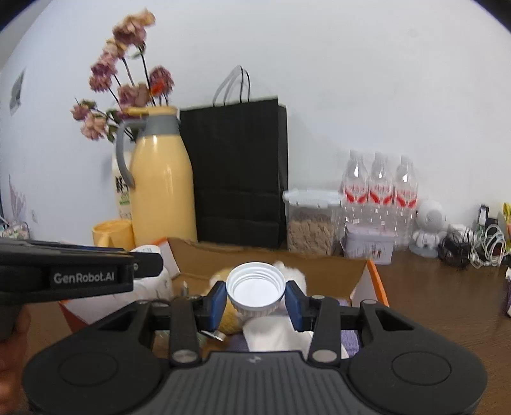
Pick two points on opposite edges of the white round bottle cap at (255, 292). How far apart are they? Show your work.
Actual span ≈ 3.4 cm
Opposite edges: (255, 262), (255, 316)
Span in the image = 316 − 262 = 54 px
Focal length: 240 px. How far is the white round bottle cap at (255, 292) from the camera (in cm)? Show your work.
Distance from the camera = focal length × actual span / span in the image = 240 × 3.4 / 54 = 15.1 cm
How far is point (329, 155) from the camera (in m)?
0.528
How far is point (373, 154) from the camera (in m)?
0.492
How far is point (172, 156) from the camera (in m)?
0.407
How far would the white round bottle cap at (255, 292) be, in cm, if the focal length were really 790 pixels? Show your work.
Distance from the camera = focal length × actual span / span in the image = 790 × 3.4 / 54 = 49.7 cm
